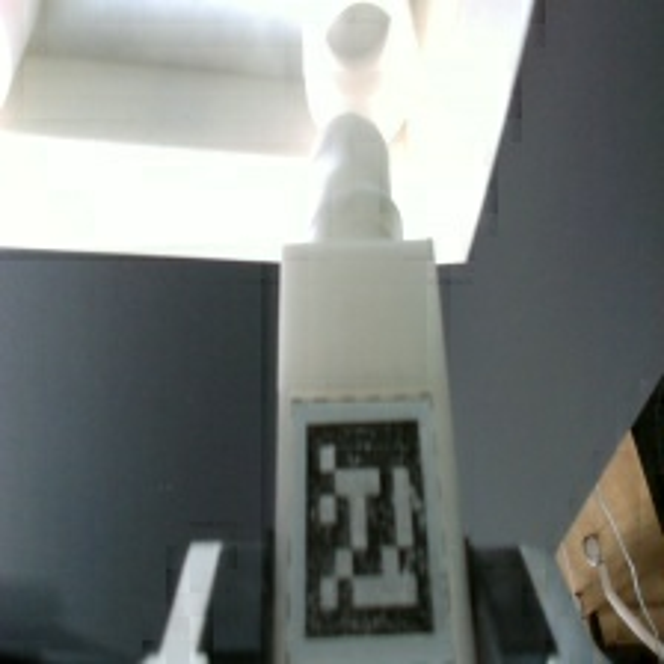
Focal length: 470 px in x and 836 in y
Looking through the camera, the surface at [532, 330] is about 9.5 inches away.
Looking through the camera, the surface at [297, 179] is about 6.1 inches away.
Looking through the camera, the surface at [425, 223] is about 6.6 inches away.
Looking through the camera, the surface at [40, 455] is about 10.5 inches away.
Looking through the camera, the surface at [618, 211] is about 8.2 inches away.
